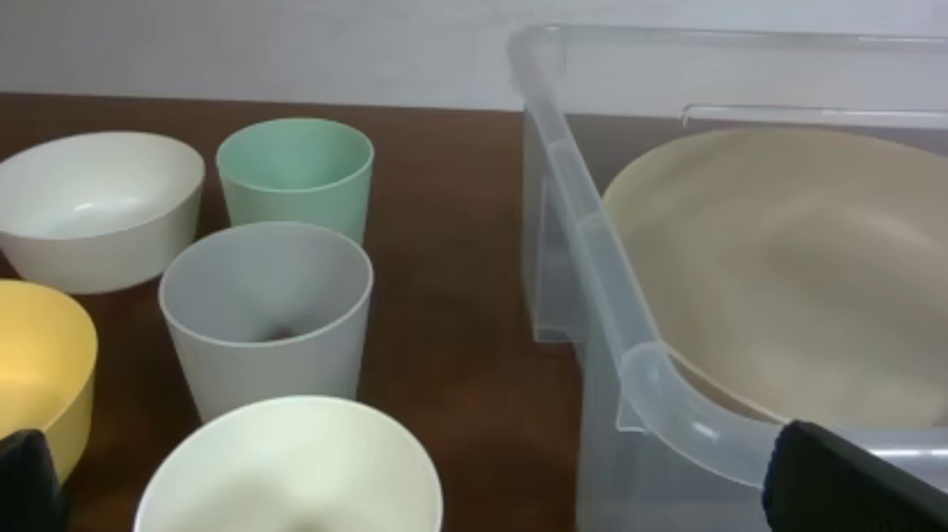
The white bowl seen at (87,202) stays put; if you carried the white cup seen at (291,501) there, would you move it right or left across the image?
left

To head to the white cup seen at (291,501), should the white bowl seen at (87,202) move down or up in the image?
down

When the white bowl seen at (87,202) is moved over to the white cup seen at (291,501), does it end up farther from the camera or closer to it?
closer

